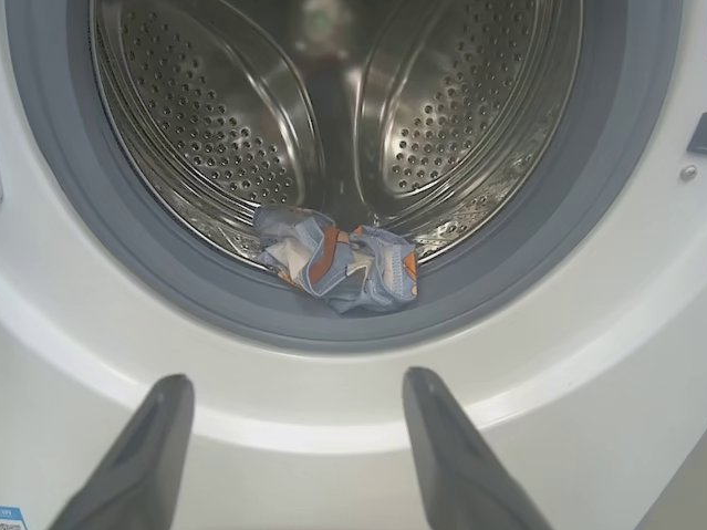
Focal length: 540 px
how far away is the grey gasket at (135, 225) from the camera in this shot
11.6 inches

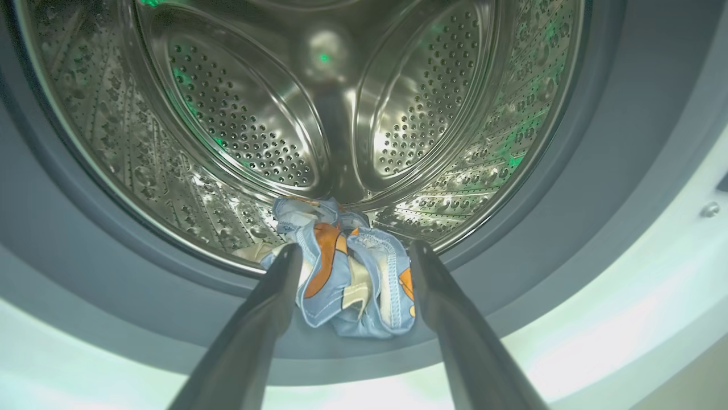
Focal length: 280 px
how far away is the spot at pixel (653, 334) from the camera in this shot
6.2 inches

